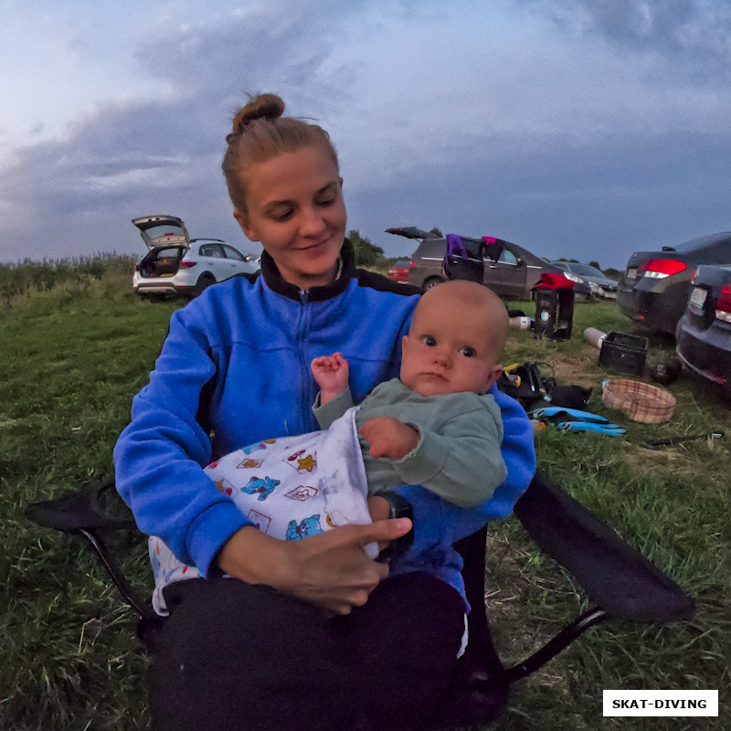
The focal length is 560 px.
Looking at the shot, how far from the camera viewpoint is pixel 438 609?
1.17 m

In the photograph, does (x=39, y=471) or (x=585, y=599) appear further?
(x=39, y=471)

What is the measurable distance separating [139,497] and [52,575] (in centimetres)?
149

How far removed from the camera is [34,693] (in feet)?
5.72

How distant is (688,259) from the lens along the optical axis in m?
6.64

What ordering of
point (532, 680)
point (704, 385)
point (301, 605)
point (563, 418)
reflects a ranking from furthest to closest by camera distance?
point (704, 385) → point (563, 418) → point (532, 680) → point (301, 605)

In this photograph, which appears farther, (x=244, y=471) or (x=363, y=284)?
(x=363, y=284)

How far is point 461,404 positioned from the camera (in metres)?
1.28

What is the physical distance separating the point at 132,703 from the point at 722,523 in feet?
9.07

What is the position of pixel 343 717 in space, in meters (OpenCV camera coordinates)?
(-0.04, 0.63, 1.01)

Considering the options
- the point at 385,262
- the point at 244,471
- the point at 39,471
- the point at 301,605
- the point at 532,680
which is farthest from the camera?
the point at 385,262

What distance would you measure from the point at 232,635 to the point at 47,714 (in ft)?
3.96

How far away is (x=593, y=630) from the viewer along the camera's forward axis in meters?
2.06

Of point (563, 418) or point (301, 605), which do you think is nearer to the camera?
point (301, 605)

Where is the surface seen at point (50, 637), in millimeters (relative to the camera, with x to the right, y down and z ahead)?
(-1086, 938, 1932)

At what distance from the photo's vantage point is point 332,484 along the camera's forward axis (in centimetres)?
119

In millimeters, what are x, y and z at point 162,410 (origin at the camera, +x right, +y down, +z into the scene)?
(-462, 103, 1272)

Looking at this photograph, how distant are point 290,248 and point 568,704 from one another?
1654 millimetres

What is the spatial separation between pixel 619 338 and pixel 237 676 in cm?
656

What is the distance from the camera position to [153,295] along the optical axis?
14.4m

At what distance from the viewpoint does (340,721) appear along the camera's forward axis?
3.29 ft

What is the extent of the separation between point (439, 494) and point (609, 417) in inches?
157

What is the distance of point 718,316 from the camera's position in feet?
15.3
